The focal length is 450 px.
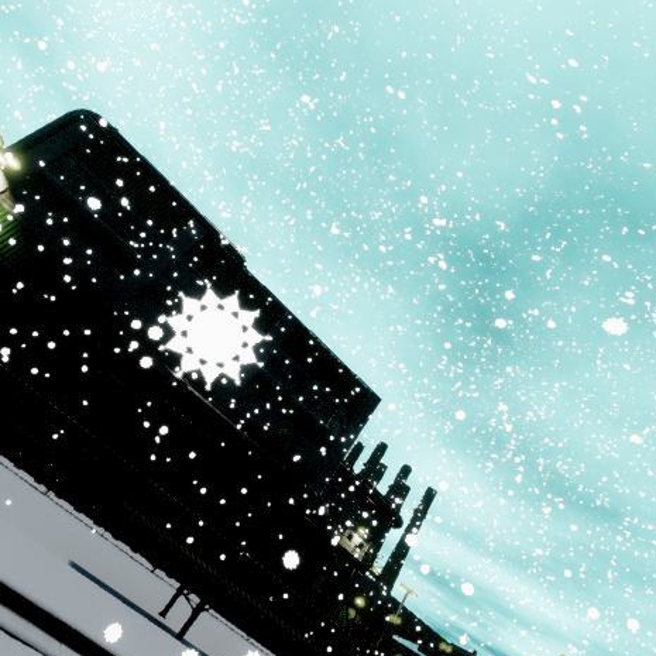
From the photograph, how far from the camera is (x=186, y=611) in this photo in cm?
1377

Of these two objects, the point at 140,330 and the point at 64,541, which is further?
the point at 140,330

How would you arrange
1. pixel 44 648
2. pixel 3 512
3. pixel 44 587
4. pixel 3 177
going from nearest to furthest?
pixel 44 648
pixel 44 587
pixel 3 512
pixel 3 177

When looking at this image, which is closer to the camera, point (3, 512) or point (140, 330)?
point (3, 512)

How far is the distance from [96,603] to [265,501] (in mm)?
14728

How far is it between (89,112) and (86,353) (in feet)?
54.6

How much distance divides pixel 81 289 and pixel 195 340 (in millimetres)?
26961

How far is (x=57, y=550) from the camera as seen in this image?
35.1 ft

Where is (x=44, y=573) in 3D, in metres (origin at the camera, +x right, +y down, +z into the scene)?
(-4.16, 3.61, 6.66)

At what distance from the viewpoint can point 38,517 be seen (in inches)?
468

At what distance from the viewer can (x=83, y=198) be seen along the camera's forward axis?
25.6 metres

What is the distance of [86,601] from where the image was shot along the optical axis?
6813 millimetres

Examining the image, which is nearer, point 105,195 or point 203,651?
point 203,651

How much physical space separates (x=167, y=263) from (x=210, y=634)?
19.4m

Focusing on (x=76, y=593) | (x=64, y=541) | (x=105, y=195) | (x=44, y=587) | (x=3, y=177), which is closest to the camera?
(x=44, y=587)

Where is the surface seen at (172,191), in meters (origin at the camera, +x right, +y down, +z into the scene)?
(-9.71, -8.56, 28.69)

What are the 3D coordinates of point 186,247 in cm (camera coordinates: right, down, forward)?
(-845, -480, 2738)

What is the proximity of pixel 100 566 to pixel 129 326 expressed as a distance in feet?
50.6

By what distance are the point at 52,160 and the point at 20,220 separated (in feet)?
12.8

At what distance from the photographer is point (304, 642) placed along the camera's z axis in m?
10.8

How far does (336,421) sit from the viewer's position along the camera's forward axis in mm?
29796

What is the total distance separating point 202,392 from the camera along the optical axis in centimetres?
2612

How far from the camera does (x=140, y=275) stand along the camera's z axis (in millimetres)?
25769
